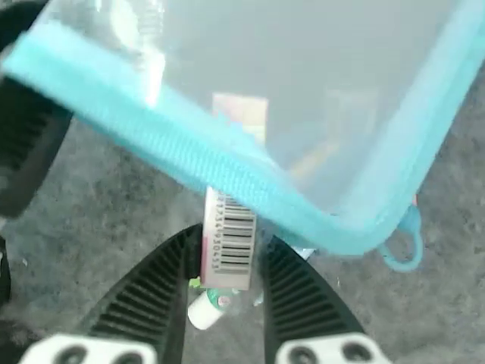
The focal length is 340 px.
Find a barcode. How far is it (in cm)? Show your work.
Location: (229, 223)
Edge pixels: (205, 239), (254, 241)
Size in the image = sqrt((254 - 205)**2 + (241 - 239)**2) = 49 px
Real size ~ 1.6 cm
Distance = focal length * real size / size in the image = 340 * 1.6 / 49 = 11.1 cm
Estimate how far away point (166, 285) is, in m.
0.095
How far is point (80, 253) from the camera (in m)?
0.226
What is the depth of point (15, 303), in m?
0.241
